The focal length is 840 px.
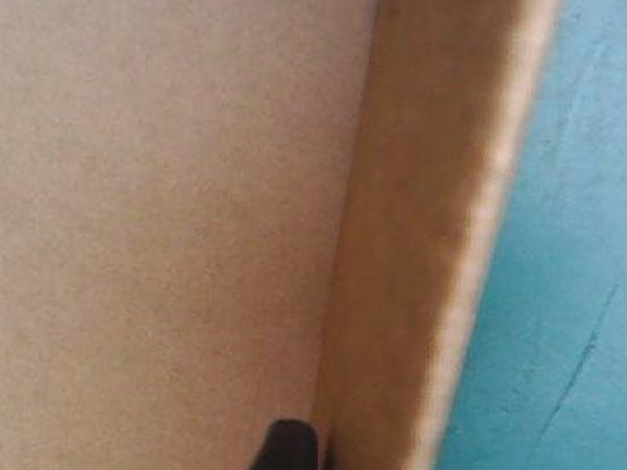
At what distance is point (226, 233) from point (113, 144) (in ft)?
0.104

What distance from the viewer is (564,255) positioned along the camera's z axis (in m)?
0.189

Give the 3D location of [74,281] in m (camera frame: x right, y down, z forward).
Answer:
(-0.055, 0.011, 0.196)

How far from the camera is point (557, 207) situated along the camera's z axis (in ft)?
0.615

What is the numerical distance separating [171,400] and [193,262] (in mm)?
34

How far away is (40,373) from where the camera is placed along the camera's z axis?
7.88 inches

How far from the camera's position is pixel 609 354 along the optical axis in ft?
0.627

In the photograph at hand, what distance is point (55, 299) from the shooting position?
197 mm

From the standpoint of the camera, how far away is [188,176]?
0.623 feet

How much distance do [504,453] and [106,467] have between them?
0.095 metres

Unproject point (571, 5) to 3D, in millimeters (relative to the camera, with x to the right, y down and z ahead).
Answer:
(55, -48, 181)

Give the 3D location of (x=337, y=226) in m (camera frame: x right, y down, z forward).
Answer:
(0.005, -0.002, 0.188)

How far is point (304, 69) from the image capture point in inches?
7.24

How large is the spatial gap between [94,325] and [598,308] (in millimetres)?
116

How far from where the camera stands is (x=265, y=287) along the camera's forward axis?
192 millimetres

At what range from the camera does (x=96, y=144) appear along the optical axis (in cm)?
19.1

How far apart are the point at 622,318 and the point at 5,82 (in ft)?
0.484
